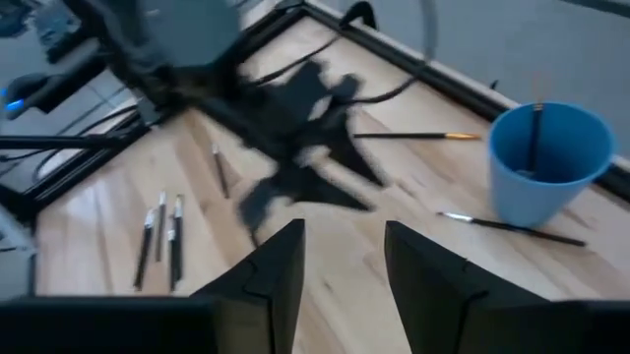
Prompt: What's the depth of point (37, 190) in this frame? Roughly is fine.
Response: 68 cm

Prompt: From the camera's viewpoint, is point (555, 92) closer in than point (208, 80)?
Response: no

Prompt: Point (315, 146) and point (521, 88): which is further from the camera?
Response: point (521, 88)

